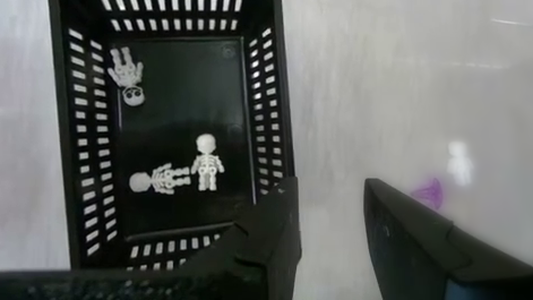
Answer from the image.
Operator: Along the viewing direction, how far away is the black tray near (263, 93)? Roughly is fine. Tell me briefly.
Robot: Somewhere near 22 cm.
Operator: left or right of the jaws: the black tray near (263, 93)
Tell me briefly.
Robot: Hmm, left.
